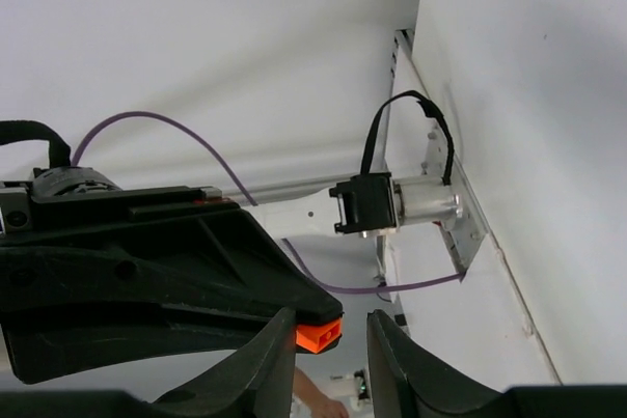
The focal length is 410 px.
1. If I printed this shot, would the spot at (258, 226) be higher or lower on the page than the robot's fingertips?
The spot at (258, 226) is higher in the shot.
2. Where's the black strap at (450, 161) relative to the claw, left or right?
The answer is right.
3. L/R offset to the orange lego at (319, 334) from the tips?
Looks like 0.5 centimeters left.
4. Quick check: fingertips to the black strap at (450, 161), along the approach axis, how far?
34.9 centimeters more.
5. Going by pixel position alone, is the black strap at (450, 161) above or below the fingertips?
The black strap at (450, 161) appears above the fingertips in the picture.
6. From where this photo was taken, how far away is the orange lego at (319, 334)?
Somewhere near 14.9 centimeters.
